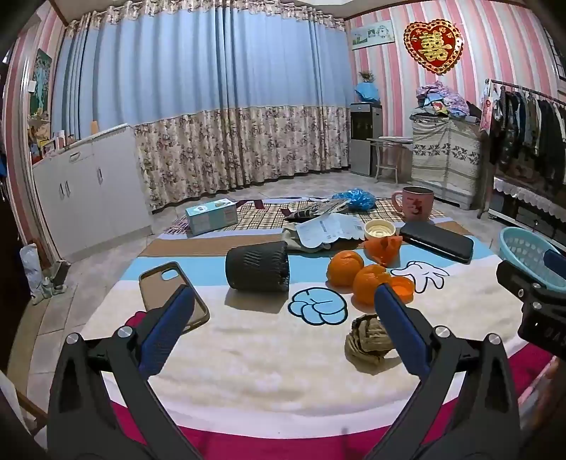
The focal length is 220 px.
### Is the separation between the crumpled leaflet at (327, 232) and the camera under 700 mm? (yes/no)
yes

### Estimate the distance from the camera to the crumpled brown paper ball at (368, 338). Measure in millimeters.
It's 163 mm away.

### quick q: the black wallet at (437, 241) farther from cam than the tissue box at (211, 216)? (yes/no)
no

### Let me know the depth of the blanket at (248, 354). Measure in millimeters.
The depth is 191 mm.

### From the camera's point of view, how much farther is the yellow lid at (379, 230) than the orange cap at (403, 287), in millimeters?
Estimated 144 mm.

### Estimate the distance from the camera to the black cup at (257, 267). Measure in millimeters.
I'd say 251 mm.

